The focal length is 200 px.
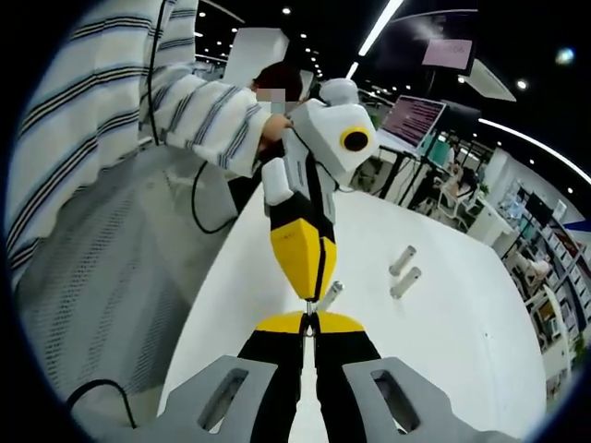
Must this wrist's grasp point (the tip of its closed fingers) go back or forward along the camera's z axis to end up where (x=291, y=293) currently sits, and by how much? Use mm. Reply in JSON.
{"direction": "forward", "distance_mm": 132}

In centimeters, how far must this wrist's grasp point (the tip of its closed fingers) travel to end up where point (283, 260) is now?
4.3

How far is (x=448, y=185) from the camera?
1812 mm

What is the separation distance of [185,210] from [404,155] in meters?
0.661

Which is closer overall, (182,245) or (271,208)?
(271,208)

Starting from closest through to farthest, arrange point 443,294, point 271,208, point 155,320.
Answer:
1. point 271,208
2. point 155,320
3. point 443,294

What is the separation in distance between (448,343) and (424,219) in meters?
0.481

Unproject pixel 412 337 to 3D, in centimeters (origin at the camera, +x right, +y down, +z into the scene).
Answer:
(17.0, 17.6, 23.8)

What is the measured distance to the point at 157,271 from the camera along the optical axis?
0.189 meters

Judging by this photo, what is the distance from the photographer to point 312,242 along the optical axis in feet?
0.432

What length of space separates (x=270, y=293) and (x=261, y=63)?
14.800 feet

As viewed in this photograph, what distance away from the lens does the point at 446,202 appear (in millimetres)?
1947

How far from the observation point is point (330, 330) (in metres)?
0.085

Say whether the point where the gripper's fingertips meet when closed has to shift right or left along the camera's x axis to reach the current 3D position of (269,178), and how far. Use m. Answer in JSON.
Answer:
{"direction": "left", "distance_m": 0.030}

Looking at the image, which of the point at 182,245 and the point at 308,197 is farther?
the point at 182,245

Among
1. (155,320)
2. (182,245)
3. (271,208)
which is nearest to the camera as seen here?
(271,208)

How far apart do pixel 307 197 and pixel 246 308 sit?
164 mm

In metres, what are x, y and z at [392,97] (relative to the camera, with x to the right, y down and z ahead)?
(2.342, -3.427, 4.002)

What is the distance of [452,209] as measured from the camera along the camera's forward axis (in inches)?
75.43

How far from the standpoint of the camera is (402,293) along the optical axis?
0.290 m

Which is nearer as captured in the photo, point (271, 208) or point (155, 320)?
point (271, 208)

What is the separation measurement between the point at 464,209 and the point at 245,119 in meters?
3.941

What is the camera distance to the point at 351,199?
543mm

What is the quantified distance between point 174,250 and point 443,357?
45.3cm

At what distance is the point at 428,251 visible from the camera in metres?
0.450

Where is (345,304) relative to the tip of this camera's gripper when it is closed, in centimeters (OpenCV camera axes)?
(5.6, 5.3, 14.1)

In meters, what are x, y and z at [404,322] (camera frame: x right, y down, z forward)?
(0.162, 0.157, 0.260)
